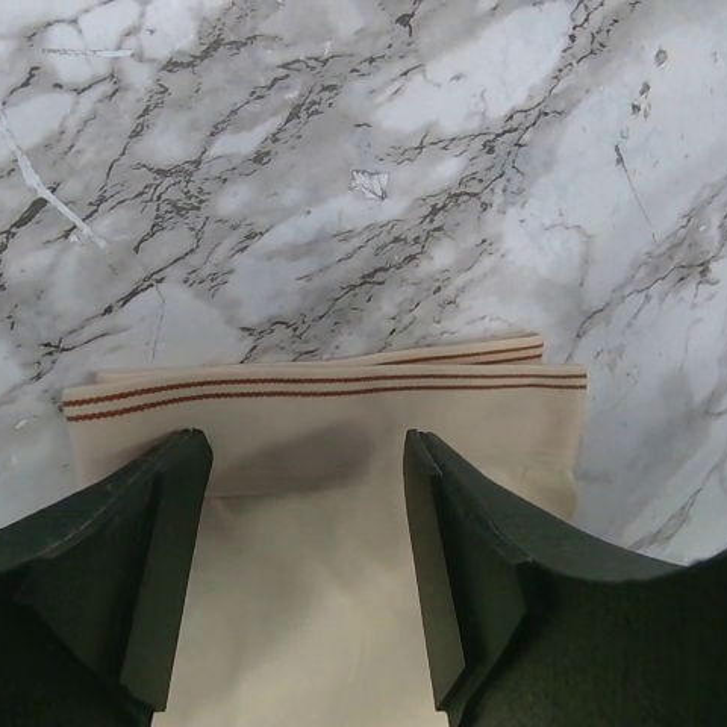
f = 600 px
Operator: Is the gap between the fingertips and the cloth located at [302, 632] smaller than 6 centimetres? Answer yes or no.
Robot: No
